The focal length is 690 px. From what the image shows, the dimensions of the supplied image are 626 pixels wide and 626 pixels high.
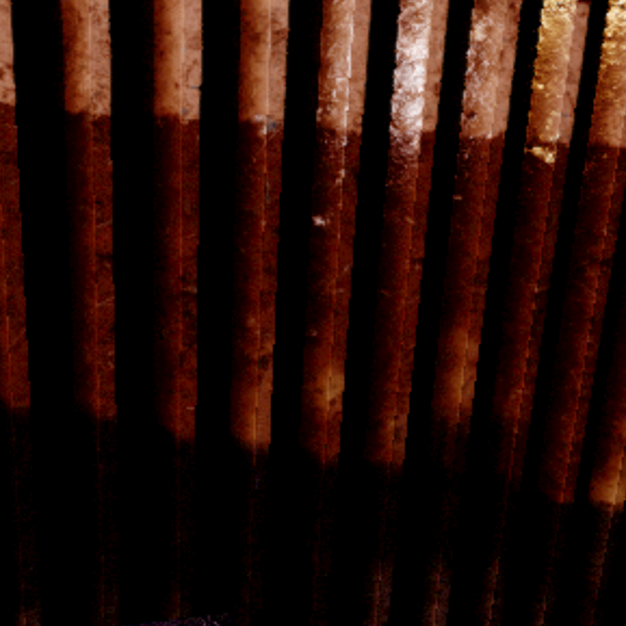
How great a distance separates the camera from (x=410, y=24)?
432 centimetres

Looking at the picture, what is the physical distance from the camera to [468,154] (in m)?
4.64

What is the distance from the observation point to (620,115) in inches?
187

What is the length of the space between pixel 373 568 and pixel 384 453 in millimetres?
961

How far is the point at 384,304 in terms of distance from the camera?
15.7ft

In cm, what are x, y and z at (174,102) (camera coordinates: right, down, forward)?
(-80, -123, 407)

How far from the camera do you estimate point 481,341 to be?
4.98m

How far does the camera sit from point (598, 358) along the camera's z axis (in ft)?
17.4

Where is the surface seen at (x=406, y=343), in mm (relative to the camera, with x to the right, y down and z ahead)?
(656, 206, 4806)

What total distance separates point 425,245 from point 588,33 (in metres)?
1.77

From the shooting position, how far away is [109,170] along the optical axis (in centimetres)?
405

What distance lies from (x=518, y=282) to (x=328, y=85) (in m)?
1.97

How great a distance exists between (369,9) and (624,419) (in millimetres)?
3682

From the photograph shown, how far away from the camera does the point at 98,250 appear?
4.16 meters

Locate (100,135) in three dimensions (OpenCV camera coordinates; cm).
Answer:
(-121, -102, 399)

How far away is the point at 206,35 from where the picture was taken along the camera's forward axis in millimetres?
4009
